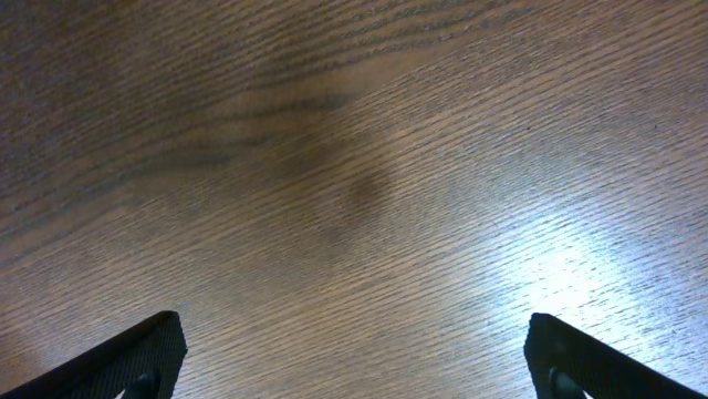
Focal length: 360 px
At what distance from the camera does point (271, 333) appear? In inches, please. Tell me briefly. The estimated depth of point (271, 333) from the camera is 6.4in.
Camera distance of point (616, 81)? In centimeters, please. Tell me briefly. Looking through the camera, point (616, 81) is about 13.8cm away.
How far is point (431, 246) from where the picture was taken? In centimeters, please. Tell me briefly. The distance between the lens and point (431, 246) is 15.3cm.
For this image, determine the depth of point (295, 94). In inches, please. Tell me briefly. In this image, the depth of point (295, 94) is roughly 5.6in.
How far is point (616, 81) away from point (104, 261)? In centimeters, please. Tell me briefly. Measured in 3D, the distance from point (616, 81) to point (104, 261) is 22.8cm.
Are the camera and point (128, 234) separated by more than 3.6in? Yes
